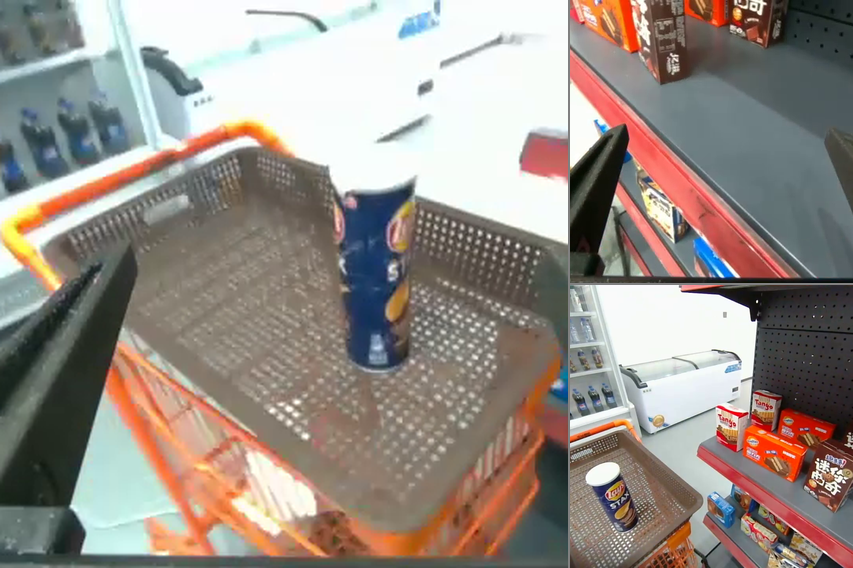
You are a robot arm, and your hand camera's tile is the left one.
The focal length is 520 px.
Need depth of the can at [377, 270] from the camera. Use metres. 0.431 metres
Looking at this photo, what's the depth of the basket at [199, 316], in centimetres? 60.6 centimetres
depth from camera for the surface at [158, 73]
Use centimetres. 176.6 centimetres
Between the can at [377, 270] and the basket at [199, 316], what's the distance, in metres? 0.252 metres
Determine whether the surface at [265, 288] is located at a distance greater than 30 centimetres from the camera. Yes
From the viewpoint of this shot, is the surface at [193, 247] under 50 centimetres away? No
